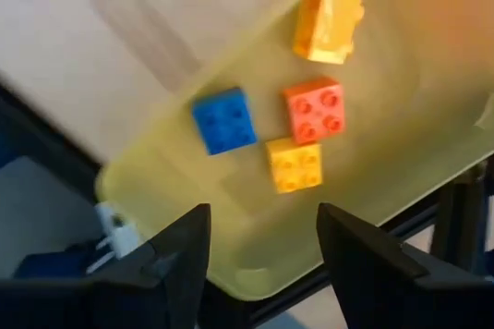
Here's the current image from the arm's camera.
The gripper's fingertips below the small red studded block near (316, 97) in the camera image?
yes
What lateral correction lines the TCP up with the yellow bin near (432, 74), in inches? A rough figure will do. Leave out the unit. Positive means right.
+4
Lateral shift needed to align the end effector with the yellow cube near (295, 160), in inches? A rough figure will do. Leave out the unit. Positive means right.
+1
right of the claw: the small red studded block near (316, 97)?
yes
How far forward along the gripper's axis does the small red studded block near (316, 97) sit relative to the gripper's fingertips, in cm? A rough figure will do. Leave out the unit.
8
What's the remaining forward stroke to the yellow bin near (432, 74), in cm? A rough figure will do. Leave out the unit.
10
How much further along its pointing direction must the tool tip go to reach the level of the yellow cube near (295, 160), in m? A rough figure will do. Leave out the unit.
0.09
